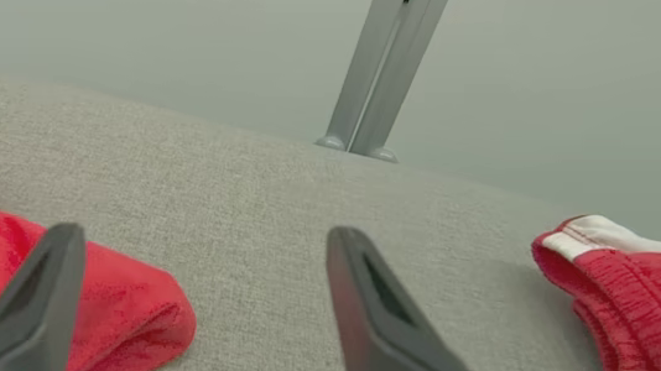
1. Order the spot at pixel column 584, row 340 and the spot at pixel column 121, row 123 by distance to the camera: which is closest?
Going with the spot at pixel column 584, row 340.
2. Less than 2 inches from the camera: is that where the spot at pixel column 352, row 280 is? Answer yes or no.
No.
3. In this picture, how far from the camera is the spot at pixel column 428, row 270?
It's about 13.0 inches away.
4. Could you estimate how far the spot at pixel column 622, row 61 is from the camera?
I'd estimate 29.3 inches.
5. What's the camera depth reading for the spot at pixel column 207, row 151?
Looks like 14.8 inches.
